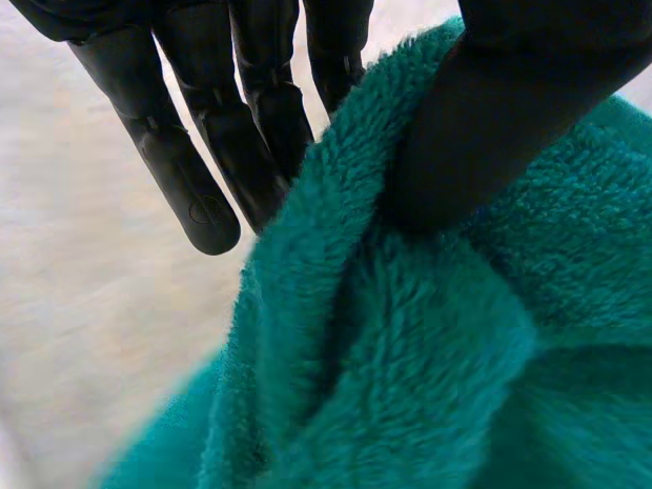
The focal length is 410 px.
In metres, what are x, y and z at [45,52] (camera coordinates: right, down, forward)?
(-0.424, -0.291, 0.618)

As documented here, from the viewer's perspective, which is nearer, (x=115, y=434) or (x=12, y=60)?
(x=115, y=434)

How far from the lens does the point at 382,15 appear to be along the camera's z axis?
69.8 centimetres

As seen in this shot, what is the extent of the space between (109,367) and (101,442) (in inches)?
3.51

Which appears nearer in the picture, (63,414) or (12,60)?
(63,414)

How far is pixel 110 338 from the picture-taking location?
20.95 inches

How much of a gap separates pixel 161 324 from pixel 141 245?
0.112m

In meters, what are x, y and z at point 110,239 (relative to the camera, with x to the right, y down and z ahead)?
(-0.295, -0.007, 0.562)

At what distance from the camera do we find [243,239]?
1.899 ft

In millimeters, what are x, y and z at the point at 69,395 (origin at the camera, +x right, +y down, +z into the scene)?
(-322, 190, 511)

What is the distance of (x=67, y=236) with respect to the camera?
0.557 metres

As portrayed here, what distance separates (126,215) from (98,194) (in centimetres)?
5.1

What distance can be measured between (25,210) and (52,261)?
3.26 inches

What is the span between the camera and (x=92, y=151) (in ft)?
1.931

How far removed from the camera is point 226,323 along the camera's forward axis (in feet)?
1.809

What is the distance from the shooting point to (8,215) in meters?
0.556

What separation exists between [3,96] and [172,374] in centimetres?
47.5

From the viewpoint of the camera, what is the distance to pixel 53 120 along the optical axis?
594 millimetres

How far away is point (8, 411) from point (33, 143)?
361mm

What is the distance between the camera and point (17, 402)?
503mm
